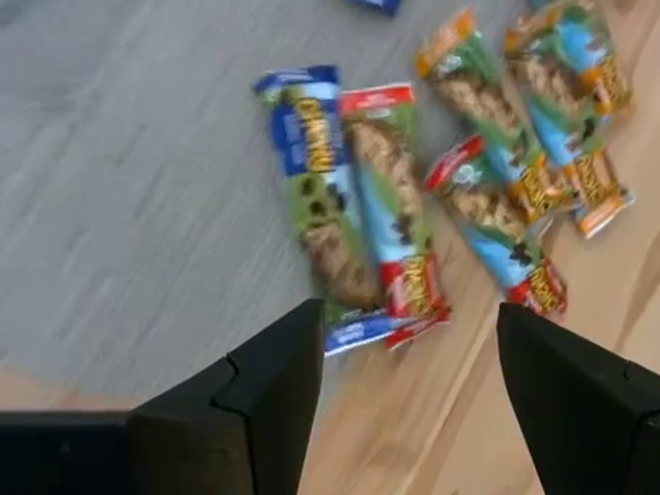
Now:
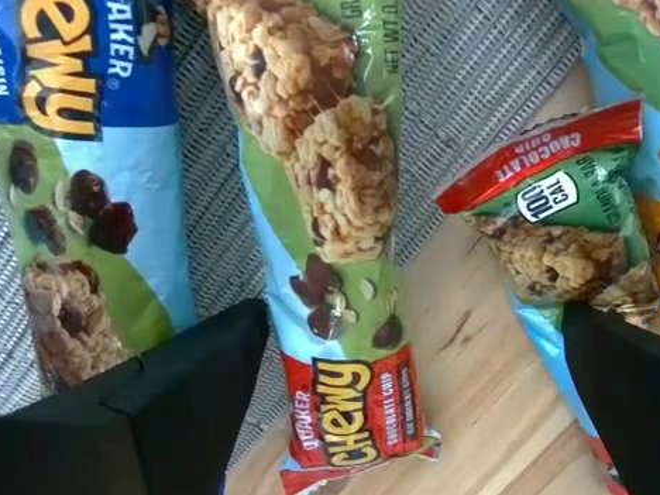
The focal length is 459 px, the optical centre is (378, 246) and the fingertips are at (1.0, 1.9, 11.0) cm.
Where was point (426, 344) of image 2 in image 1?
[440, 258]
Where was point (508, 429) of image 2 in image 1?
[478, 307]
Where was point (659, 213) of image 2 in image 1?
[514, 189]
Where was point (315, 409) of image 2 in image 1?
[404, 284]
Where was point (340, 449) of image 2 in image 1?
[417, 303]
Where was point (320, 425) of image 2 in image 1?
[407, 292]
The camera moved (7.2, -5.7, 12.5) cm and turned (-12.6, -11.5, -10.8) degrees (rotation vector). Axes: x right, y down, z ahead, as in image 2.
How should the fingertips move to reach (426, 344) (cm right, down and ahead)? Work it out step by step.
Same point in image 1: (440, 258)
Lens distortion: small
Corrected for the turn = (440, 258) rotated by (12.6, 11.5, 10.8) degrees = (546, 176)
Parallax in y = 176 - 344 = -168 px
Pixels from centre = 176 - 246 = -70 px
Depth = (focal length * move down - pixels from centre * move ahead) / parallax = (459 * (-5.7) - (-70) * 12.5) / (-168) = (-2616.3 - (-875)) / (-168) = -1741.3 / (-168) = 10.4 cm
Right of the camera = (x - centre x) * depth / focal length = (426 - 378) * 10.4 / 459 = 1.1 cm
Down from the camera = (y - centre y) * depth / focal length = (344 - 246) * 10.4 / 459 = 2.2 cm
Offset = (right, down, depth) - fingertips = (1.1, 2.2, 10.4) - (1.0, 1.9, 11.0) = (0.1, 0.3, -0.6) cm
Would the fingertips close on that exact spot? yes
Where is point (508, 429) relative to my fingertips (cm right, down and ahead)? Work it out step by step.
Same point in image 1: (478, 307)
Lens distortion: small
Corrected for the turn = (478, 307) rotated by (12.6, 11.5, 10.8) degrees = (574, 234)
Parallax in y = 234 - 429 = -195 px
Pixels from centre = 234 - 246 = -12 px
Depth = (focal length * move down - pixels from centre * move ahead) / parallax = (459 * (-5.7) - (-12) * 12.5) / (-195) = (-2616.3 - (-150)) / (-195) = -2466.3 / (-195) = 12.6 cm
Right of the camera = (x - centre x) * depth / focal length = (508 - 378) * 12.6 / 459 = 3.6 cm
Down from the camera = (y - centre y) * depth / focal length = (429 - 246) * 12.6 / 459 = 5.0 cm
Offset = (right, down, depth) - fingertips = (3.6, 5.0, 12.6) - (1.0, 1.9, 11.0) = (2.6, 3.1, 1.6) cm
Would the fingertips close on that exact spot? no
